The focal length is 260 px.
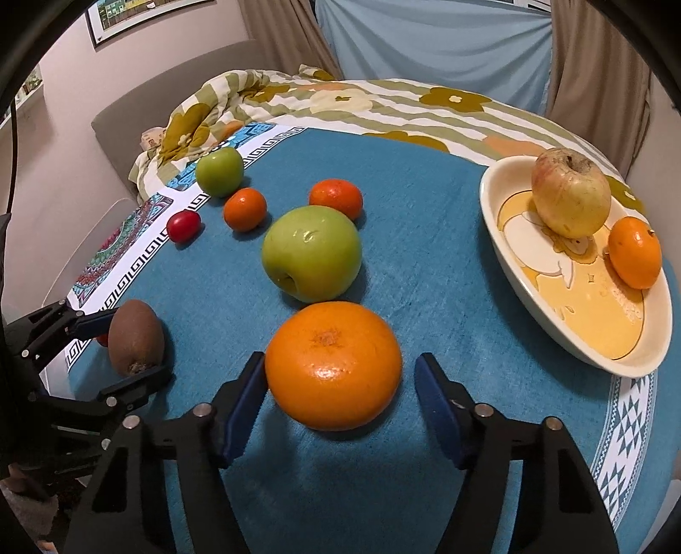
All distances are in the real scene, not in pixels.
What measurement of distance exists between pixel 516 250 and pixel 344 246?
12.1 centimetres

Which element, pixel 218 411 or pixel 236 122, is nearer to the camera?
pixel 218 411

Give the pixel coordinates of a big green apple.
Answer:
(311,252)

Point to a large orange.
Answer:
[334, 365]

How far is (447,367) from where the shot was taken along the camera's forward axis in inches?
4.87

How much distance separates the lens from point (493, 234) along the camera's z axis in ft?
0.40

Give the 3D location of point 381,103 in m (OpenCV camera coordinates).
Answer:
(0.148, -0.695, 0.776)

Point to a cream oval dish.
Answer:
(549, 315)

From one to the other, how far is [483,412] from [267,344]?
118mm

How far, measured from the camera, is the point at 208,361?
144mm

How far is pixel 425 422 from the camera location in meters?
0.11

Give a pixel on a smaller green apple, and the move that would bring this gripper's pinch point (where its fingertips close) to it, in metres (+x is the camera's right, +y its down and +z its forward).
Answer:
(219, 171), offset (-0.115, -0.149, 0.078)

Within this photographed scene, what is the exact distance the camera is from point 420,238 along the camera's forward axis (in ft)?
0.57

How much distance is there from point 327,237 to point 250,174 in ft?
0.64

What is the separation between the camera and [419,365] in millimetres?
110

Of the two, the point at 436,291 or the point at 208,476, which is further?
the point at 436,291

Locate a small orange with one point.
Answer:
(634, 252)

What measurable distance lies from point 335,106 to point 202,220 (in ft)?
2.73

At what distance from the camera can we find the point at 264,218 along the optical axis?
0.21 m

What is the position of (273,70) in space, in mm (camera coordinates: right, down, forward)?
(-386, -1264, 1062)

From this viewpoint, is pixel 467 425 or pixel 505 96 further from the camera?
pixel 505 96

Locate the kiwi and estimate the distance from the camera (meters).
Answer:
(135, 337), 0.122 meters

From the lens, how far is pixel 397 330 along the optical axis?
0.458 ft
